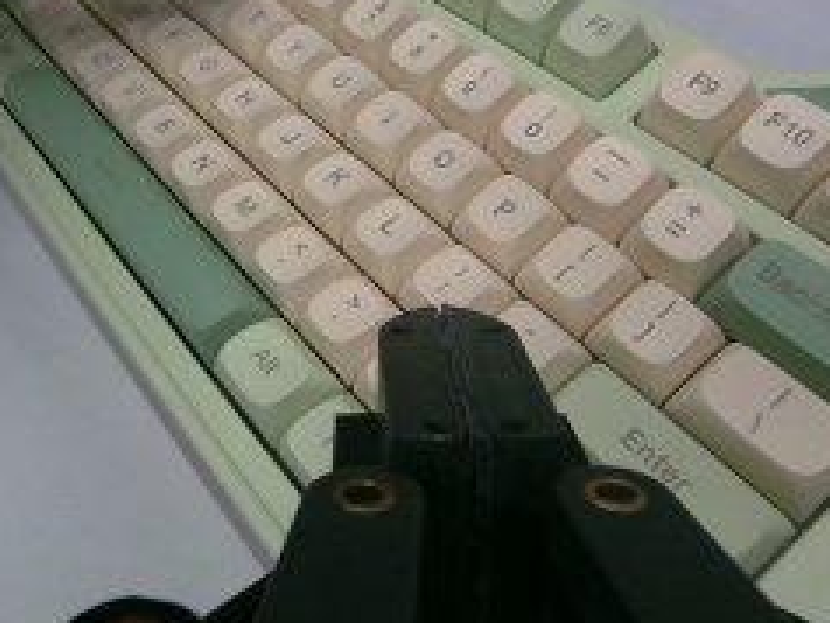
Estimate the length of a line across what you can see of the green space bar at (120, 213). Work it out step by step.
Actual span ≈ 1.8 cm
Endpoints: (99, 230), (160, 183)
Span in pixels = √((160 − 99)² + (230 − 183)²) = 77 px
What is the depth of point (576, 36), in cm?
16.7
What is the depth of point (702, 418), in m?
0.125
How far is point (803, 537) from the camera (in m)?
0.117
